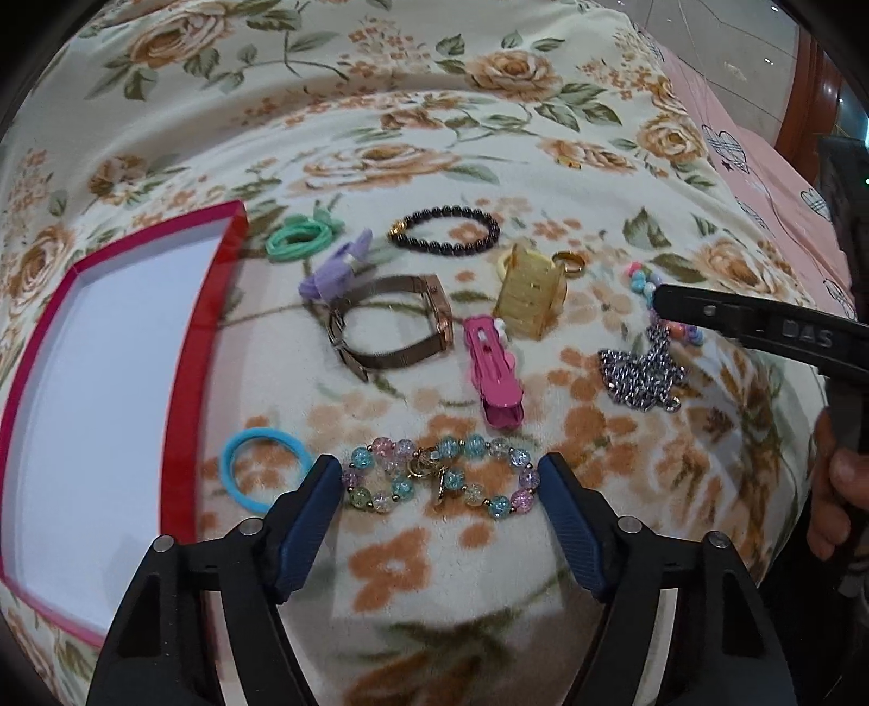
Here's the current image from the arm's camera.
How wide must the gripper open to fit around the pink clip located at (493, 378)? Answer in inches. The pink clip located at (493, 378): about 0.7 in.
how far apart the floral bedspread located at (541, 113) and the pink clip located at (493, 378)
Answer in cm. Close to 55.8 cm.
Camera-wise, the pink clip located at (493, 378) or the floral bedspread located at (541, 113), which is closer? The pink clip, it seems.
